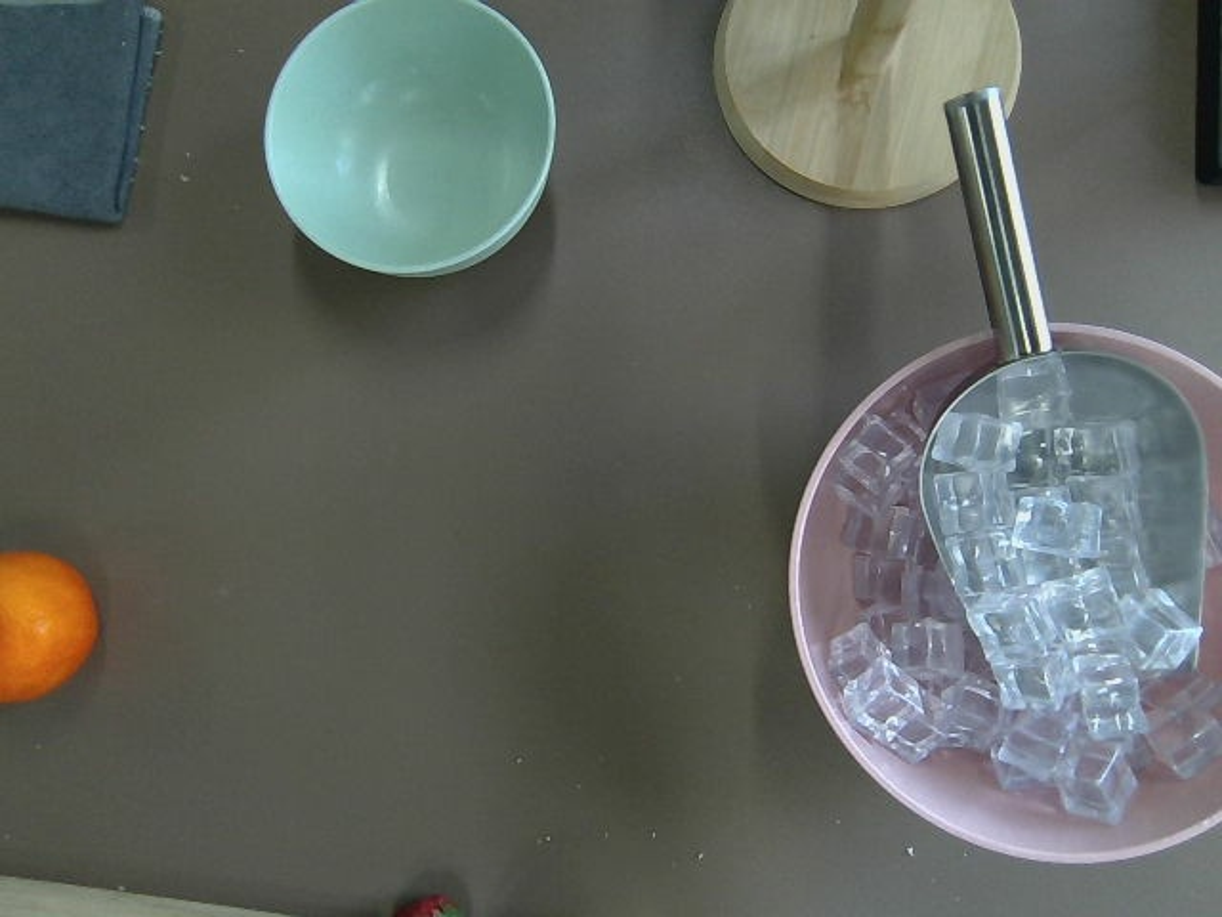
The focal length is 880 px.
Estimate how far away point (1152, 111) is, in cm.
43.5
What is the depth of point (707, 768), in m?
0.423
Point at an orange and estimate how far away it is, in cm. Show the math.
Position in the image: (48, 612)
Endpoints: (49, 556), (49, 692)
Apparent span = 692 - 556 = 136 px
Real span ≈ 6.4 cm
Distance from the camera = focal length × real span / apparent span = 880 × 6.4 / 136 = 41.4 cm
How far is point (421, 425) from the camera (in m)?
0.447
